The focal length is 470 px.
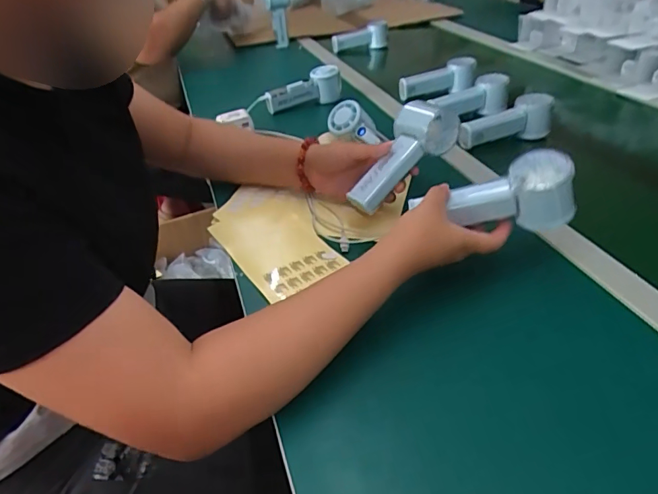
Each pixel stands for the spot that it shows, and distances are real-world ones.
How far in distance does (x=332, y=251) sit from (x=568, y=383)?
26.6 cm

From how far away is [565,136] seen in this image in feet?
3.873

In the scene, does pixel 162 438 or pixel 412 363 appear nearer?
pixel 162 438

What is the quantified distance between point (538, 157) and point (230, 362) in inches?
13.61

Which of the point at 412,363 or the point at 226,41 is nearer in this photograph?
the point at 412,363

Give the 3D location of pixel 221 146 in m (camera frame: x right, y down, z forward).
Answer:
(-0.156, -0.146, 0.670)

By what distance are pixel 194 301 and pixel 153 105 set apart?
12.88 inches

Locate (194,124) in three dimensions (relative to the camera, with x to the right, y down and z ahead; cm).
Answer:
(-19.2, -17.4, 65.9)

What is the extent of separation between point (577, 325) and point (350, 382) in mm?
217

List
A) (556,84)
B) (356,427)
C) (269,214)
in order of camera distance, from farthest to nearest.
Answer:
1. (556,84)
2. (269,214)
3. (356,427)

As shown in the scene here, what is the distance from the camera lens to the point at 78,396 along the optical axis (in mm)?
323

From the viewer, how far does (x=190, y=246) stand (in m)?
1.302

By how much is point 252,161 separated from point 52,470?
0.449 meters

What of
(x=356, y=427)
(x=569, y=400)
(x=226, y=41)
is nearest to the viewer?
(x=356, y=427)

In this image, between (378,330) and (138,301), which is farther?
(378,330)

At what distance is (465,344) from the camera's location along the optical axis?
0.424 metres

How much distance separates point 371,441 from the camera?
36.1 centimetres

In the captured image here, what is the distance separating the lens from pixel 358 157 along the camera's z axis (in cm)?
59.1

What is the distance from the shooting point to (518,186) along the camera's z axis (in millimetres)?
457

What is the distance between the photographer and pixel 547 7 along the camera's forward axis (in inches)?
45.96

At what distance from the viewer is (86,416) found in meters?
0.328

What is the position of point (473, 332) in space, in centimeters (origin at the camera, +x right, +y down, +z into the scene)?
(13.0, 7.7, 43.1)

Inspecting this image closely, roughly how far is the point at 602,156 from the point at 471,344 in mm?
929
